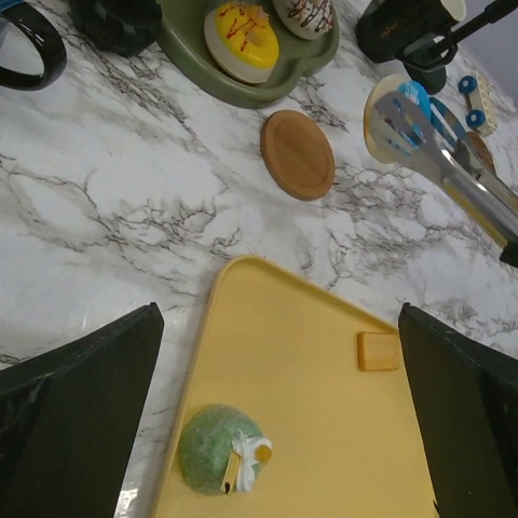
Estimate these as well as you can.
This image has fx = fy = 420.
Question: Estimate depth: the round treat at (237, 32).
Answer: ~34.4 centimeters.

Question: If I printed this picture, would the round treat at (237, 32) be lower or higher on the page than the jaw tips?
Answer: Higher.

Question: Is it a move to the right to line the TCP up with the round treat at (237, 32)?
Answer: No.

